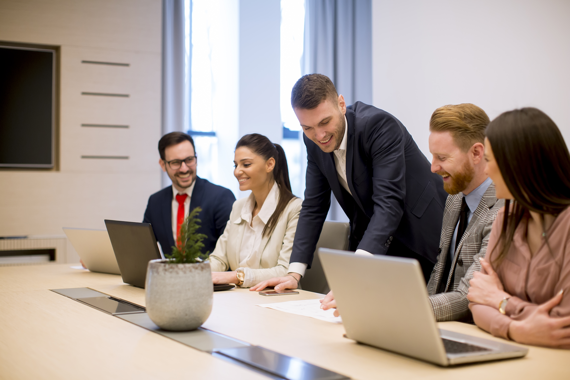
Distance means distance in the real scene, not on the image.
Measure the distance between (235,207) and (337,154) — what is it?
0.66 meters

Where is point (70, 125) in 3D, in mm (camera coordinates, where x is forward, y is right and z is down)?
(3883, -1585, -479)

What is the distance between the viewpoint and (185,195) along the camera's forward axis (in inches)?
119

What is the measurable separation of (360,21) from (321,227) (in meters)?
3.59

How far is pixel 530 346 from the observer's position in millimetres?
1068

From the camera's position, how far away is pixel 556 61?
268 centimetres

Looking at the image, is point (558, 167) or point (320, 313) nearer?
point (558, 167)

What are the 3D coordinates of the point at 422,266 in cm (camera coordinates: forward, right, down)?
(214, 56, 31)

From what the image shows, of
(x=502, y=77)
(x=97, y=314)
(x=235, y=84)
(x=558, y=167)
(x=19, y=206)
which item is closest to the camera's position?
(x=558, y=167)

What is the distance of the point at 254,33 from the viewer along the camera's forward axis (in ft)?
15.1

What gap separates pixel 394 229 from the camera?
5.99 feet

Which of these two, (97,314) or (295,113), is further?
(295,113)

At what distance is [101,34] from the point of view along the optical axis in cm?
400

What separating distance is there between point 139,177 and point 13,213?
907 mm

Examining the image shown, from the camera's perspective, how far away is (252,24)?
4.61m

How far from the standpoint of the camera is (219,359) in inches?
38.2

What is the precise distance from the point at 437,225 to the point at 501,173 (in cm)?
97

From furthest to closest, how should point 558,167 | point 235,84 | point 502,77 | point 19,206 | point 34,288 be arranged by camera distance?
point 235,84 → point 19,206 → point 502,77 → point 34,288 → point 558,167

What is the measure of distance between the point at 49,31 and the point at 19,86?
456mm

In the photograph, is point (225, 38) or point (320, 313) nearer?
point (320, 313)

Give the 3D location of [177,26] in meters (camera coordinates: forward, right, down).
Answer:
(4.39, -0.90, -1.37)

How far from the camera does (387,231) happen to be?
1.80 meters

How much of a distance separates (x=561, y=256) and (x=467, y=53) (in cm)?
223
